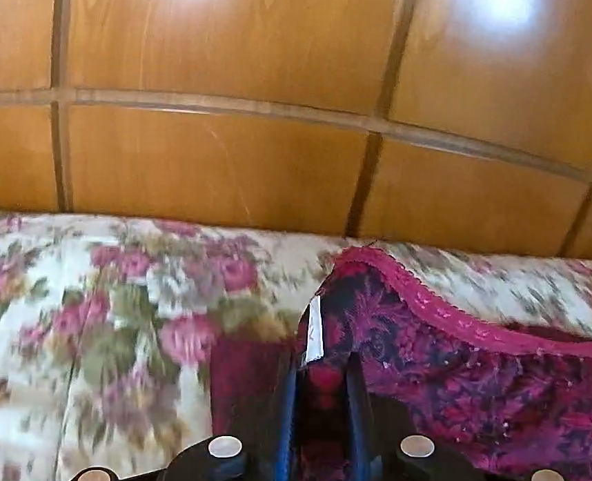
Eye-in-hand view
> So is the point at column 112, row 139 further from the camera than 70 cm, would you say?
Nope.
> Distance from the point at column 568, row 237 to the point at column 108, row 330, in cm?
68.1 cm.
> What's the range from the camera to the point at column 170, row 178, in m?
0.505 m.
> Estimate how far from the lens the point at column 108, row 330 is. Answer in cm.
32.5 cm.
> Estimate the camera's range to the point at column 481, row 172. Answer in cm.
53.6 cm.
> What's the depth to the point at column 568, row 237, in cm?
61.1 cm.
